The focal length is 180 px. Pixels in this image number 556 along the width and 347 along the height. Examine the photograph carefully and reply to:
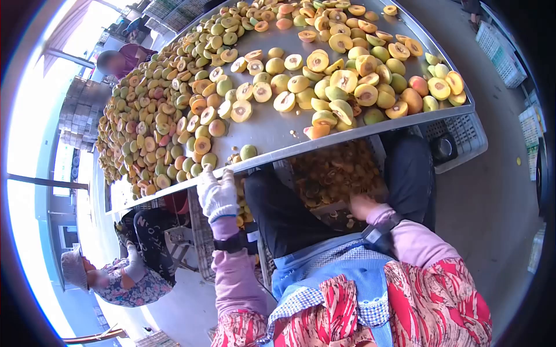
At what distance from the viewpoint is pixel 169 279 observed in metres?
0.748

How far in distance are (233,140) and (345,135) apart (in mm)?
329

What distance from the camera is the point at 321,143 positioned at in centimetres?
37.4

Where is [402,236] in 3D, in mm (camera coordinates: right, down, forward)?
(251, 119, 285)

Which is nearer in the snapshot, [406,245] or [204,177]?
[406,245]

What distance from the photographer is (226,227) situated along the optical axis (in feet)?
1.053

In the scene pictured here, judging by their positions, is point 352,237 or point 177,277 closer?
point 352,237

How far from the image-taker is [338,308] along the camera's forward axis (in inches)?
6.59

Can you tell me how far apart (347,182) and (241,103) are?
433mm

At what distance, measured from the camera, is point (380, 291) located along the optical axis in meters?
0.172

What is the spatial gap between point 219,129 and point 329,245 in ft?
1.488

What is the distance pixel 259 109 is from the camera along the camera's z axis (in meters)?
0.515

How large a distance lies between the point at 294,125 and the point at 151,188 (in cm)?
62.5

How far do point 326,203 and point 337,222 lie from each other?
0.681ft

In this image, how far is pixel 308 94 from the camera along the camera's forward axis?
16.40 inches

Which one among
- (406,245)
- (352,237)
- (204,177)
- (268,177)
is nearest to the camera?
(406,245)

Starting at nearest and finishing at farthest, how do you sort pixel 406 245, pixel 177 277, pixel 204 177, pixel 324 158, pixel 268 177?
pixel 406 245, pixel 204 177, pixel 268 177, pixel 324 158, pixel 177 277

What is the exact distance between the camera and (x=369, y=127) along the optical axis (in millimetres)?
328

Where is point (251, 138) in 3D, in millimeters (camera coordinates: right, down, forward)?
(-83, -113, 499)

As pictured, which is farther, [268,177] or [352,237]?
[268,177]

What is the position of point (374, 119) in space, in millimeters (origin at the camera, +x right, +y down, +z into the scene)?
(220, -137, 355)

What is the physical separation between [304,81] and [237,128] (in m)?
0.248

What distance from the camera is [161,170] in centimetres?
60.2
